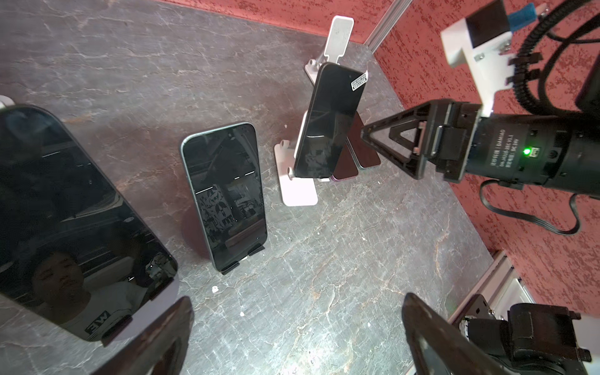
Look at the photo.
### The black phone located at (340,82) — how far ahead of the fingertips along the approach axis, in centimetres?
22.6

### How far do the fingertips need to slide left or right to match up with the black phone located at (340,82), in centimetres? Use signs: + is right.
5.4

### In the wrist cam, what up/down offset separates the end effector's pointing axis from the black phone located at (340,82), in centimetres? Count up as positive.
7.7

